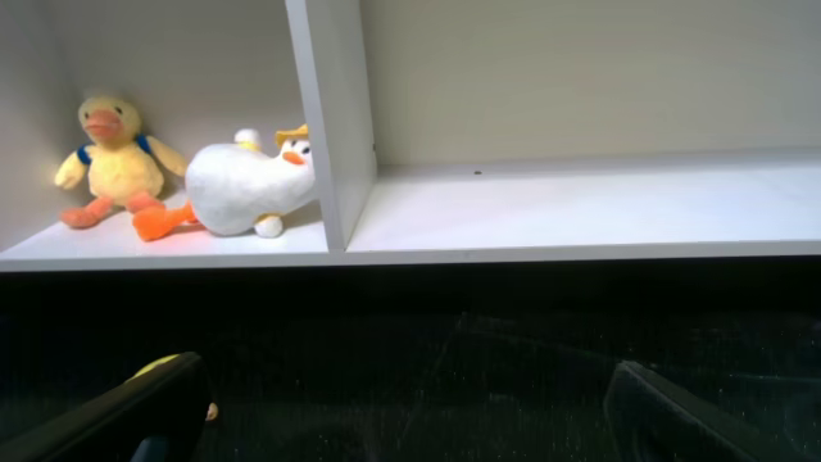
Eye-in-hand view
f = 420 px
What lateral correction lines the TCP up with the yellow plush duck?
28.4 cm left
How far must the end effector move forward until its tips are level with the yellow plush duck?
about 30.9 cm
